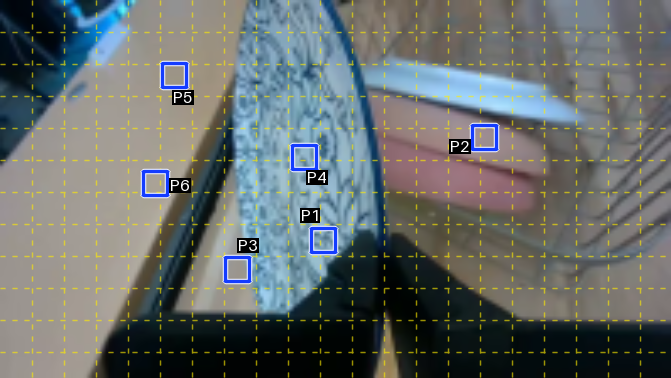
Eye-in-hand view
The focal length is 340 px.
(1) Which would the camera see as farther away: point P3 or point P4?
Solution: Point P3
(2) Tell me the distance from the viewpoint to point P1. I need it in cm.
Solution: 14.2cm
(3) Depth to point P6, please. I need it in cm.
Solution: 57.6cm
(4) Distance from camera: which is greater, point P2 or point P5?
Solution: Point P5
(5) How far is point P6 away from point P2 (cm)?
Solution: 54.6cm
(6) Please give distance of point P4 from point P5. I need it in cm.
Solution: 77.0cm
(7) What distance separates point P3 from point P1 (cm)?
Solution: 29.9cm
